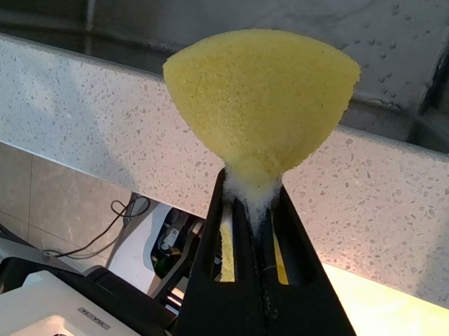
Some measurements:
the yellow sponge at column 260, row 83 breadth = 4.2 cm
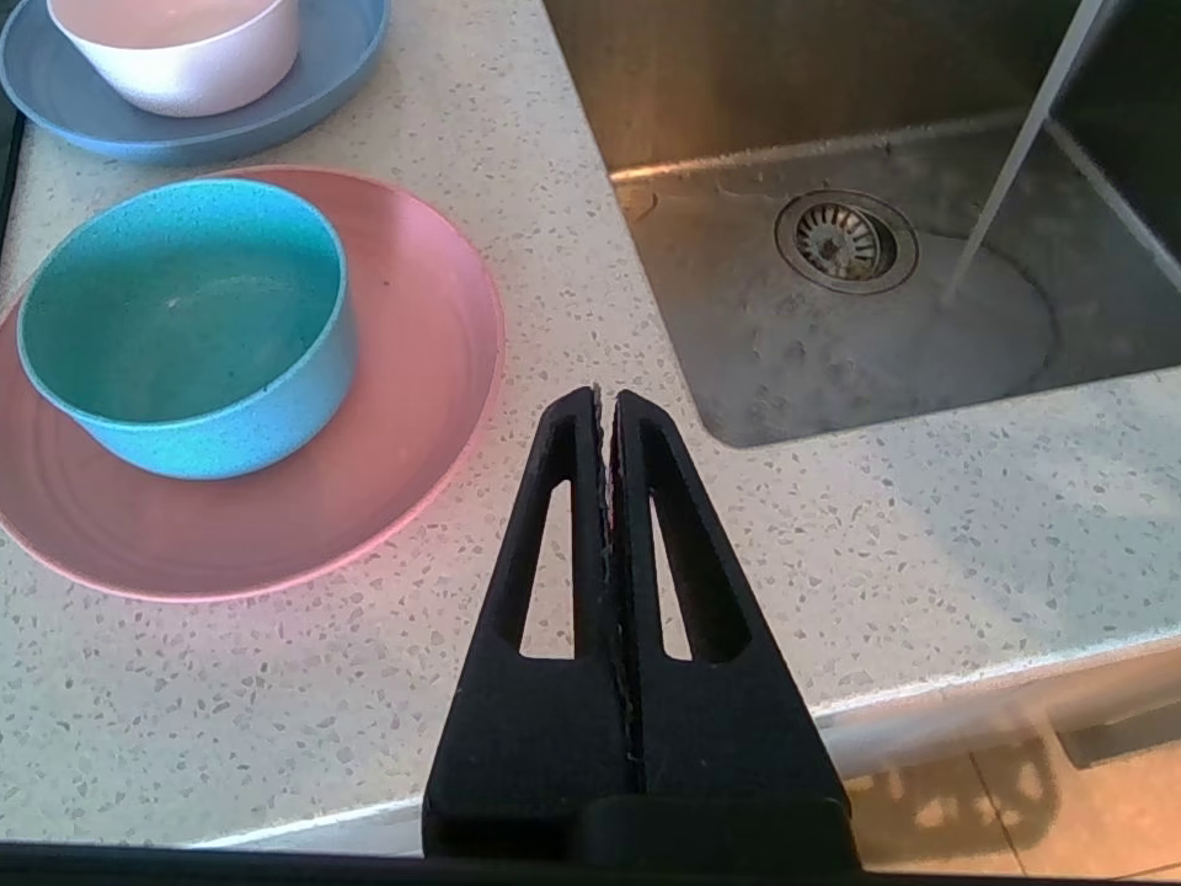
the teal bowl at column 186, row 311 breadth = 11.5 cm
